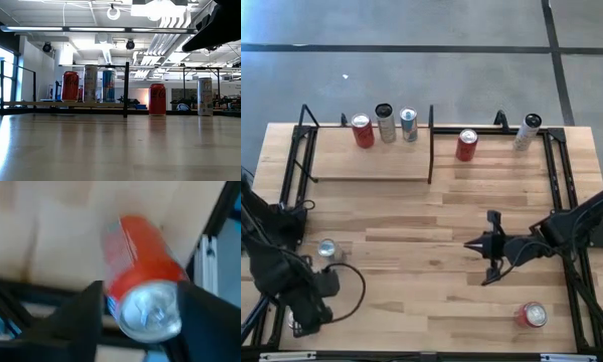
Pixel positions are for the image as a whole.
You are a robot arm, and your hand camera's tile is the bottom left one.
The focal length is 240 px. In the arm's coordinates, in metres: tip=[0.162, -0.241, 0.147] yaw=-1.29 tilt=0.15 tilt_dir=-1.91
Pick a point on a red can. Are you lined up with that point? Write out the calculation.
Red can: pixel (142, 286)
Spot straight below the gripper: (112, 206)
Offset right in the picture ≈ 0.009 m
Offset up in the picture ≈ -0.023 m
Picture right, in the arm's axes = (cos(yaw), sin(yaw)) = (cos(-1.29), sin(-1.29)) = (0.277, -0.961)
Picture up, in the arm's axes = (-sin(yaw), cos(yaw)) = (0.961, 0.277)
Move = offset right * picture right + offset up * picture up = 0.009 * (0.277, -0.961) + (-0.023) * (0.961, 0.277) = (-0.020, -0.015) m
Goal = tip + move = (0.162, -0.241) + (-0.020, -0.015) = (0.142, -0.256) m
Length of the move = sqrt((-0.020)^2 + (-0.015)^2) = 0.025 m
Lined up (within 0.02 m)? 0.025 >= 0.02, so no
